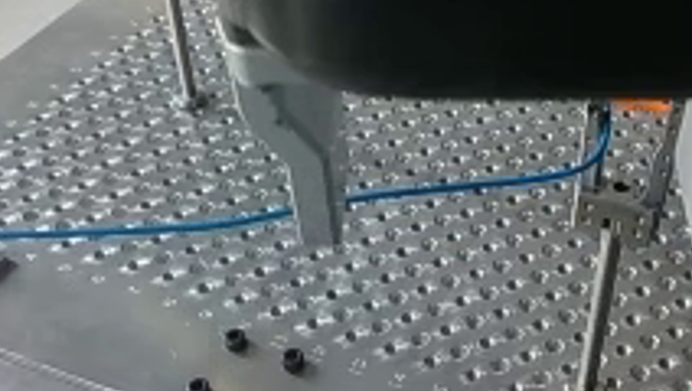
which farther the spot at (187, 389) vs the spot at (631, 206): spot at (187, 389)
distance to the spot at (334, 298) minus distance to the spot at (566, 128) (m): -0.088
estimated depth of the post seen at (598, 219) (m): 0.358
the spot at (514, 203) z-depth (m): 0.534
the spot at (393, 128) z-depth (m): 0.587
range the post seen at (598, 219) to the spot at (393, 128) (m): 0.243
